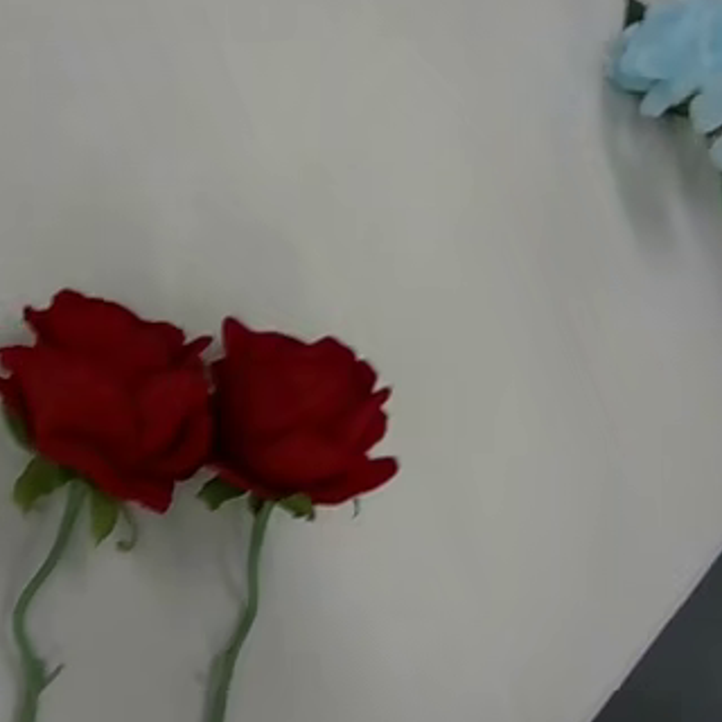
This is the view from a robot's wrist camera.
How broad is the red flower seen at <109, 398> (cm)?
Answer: ~8.1 cm
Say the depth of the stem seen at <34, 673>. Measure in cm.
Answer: ~33.6 cm
